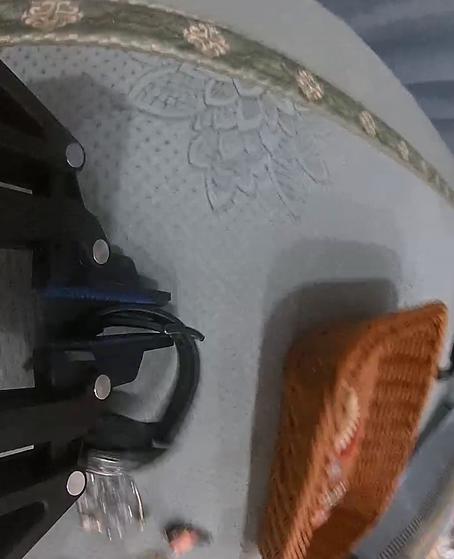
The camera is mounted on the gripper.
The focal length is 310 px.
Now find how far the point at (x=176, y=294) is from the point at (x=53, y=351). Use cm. 8.1
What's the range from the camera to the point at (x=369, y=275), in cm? 25.3
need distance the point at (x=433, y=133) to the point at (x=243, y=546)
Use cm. 64.2
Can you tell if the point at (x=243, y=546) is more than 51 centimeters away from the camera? No.
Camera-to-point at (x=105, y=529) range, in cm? 12.7
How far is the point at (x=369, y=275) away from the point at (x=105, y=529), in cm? 27.8
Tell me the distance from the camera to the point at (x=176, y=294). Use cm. 14.4
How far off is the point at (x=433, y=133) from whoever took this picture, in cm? 40.7
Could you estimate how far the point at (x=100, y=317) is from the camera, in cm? 11.3
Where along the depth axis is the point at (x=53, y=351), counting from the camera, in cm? 6.6
